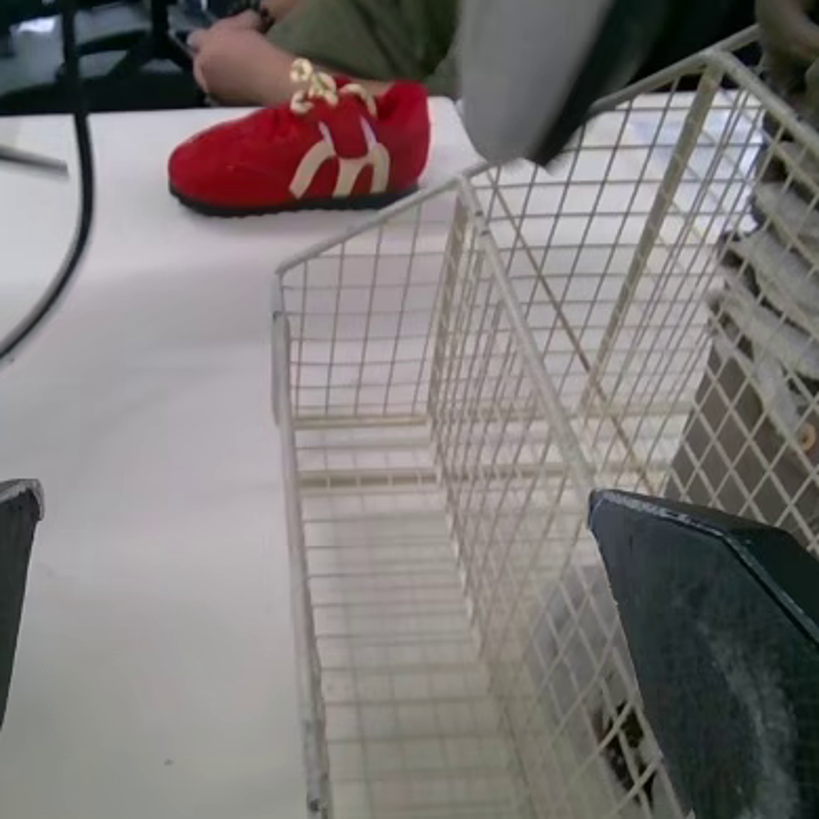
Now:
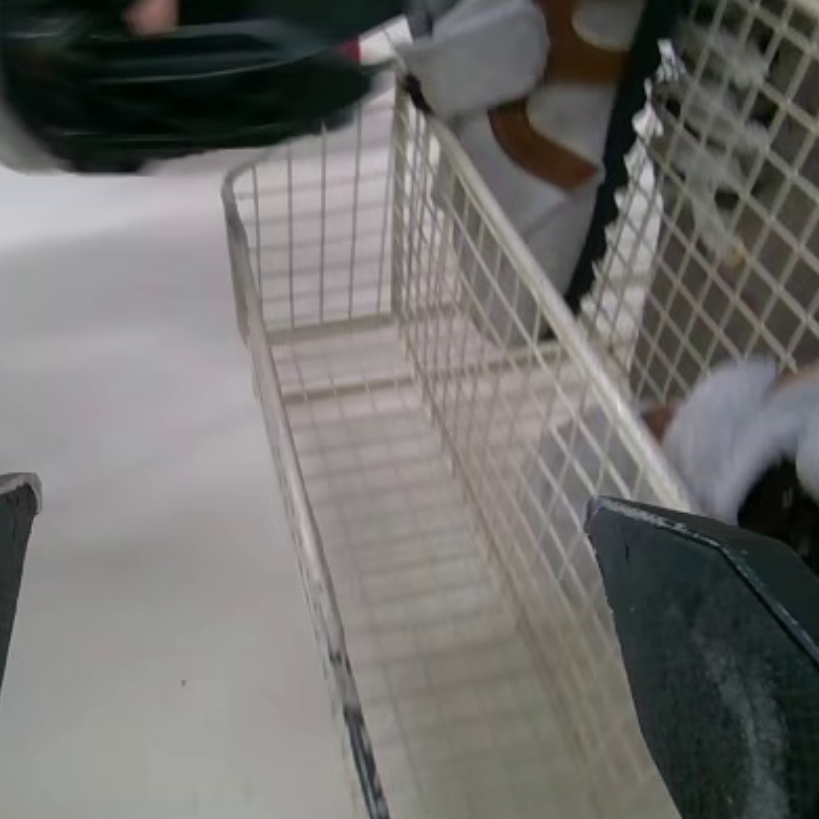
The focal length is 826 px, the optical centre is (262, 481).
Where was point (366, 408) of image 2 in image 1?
[385, 502]
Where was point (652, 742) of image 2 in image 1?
on the gripper
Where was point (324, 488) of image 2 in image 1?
[332, 571]
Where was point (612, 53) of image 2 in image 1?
moved
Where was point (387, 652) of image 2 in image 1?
[371, 759]
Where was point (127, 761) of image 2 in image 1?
out of view
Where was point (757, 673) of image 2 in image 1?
on the gripper
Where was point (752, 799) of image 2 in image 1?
on the gripper
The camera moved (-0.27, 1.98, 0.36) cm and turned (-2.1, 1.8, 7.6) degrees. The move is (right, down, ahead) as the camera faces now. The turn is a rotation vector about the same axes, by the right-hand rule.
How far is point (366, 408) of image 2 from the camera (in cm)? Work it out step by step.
In image 1: (385, 502)
Lens distortion: small
With the camera's turn undone = (385, 502) rotated by (2.1, -1.8, -7.6) degrees = (358, 457)
Parallax in y = 457 - 408 = 49 px
Pixels from centre = 457 - 481 = -24 px
Depth = (focal length * move down - pixels from centre * move ahead) / parallax = (826 * 1.98 - (-24) * 0.36) / 49 = (1635.48 - (-8.64)) / 49 = 1644.12 / 49 = 33.6 cm
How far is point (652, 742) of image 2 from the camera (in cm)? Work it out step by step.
In image 1: it moves with the camera, so can't triangulate
Estimated depth: about 8.7 cm
